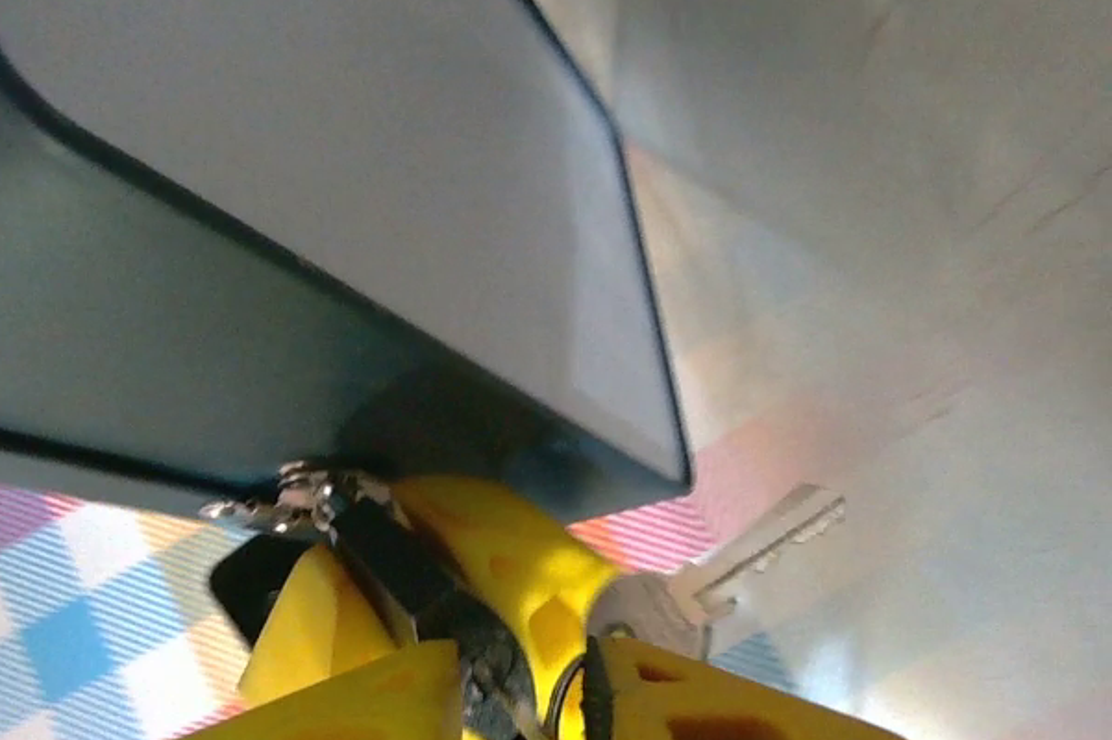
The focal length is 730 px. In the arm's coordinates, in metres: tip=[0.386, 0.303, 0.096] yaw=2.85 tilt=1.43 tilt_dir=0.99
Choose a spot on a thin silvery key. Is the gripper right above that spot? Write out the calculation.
Thin silvery key: pixel (670, 613)
Going straight down, the gripper lands at: (1109, 391)
Gap right in the image ~ 0.016 m, ignoring height (the point only appears left of the landing spot because of the viewpoint)
Gap up in the image ~ -0.031 m
Image right, in the arm's axes = (cos(yaw), sin(yaw)) = (cos(2.85), sin(2.85)) = (-0.958, 0.287)
Image up, in the arm's axes = (-sin(yaw), cos(yaw)) = (-0.287, -0.958)
Move = gap right * image right + gap up * image up = 0.016 * (-0.958, 0.287) + (-0.031) * (-0.287, -0.958) = (-0.006, 0.034) m
Goal = tip + move = (0.386, 0.303) + (-0.006, 0.034) = (0.380, 0.337) m
Distance to move = sqrt((-0.006)**2 + 0.034**2) = 0.035 m
Lined up (within 0.02 m)? 0.035 >= 0.02, so no
